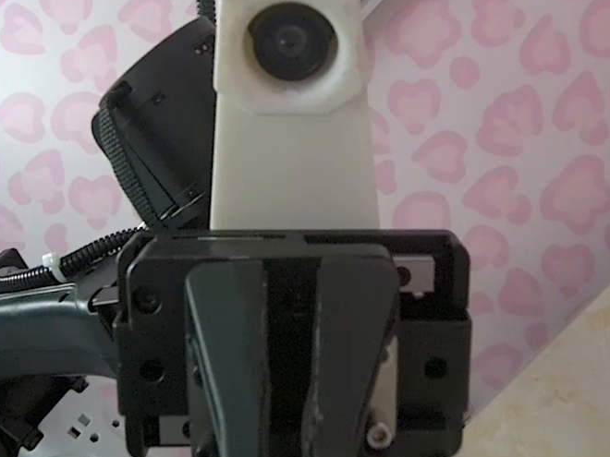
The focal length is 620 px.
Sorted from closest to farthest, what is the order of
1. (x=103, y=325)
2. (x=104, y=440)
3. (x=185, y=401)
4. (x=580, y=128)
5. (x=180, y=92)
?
1. (x=185, y=401)
2. (x=180, y=92)
3. (x=103, y=325)
4. (x=104, y=440)
5. (x=580, y=128)

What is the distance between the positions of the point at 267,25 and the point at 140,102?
10.6 centimetres

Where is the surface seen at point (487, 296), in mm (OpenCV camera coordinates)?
(224, 74, 769)

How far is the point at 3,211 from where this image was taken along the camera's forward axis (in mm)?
792

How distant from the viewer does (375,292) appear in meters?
0.15

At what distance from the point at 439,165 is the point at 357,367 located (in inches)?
24.78

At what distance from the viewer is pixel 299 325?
0.17m

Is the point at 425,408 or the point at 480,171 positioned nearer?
the point at 425,408

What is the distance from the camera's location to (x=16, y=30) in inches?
28.99

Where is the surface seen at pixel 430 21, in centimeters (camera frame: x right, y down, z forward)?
(14.7, -22.8, 69.9)

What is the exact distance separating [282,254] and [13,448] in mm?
383

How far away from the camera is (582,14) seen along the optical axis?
684 millimetres

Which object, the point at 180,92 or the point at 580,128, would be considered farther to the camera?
the point at 580,128

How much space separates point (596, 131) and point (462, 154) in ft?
0.52

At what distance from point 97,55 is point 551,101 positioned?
0.54 m

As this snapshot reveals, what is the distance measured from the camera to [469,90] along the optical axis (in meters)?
0.71

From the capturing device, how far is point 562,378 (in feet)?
2.05

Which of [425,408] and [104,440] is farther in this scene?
[104,440]

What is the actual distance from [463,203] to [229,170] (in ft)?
1.99

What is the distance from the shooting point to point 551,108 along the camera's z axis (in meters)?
0.71

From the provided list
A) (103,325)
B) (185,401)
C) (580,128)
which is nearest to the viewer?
(185,401)

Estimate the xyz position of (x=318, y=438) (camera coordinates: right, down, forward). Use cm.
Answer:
(0.3, 3.6, 12.3)

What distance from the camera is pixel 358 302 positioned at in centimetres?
14.9
